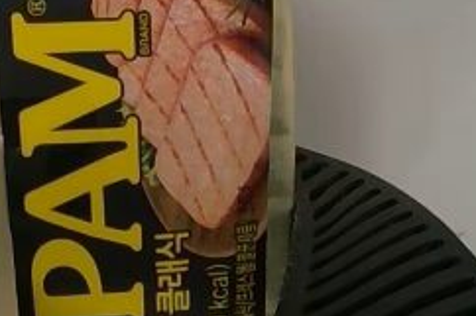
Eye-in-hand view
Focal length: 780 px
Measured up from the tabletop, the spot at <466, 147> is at 0 centimeters.
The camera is 18 centimeters above the tabletop.
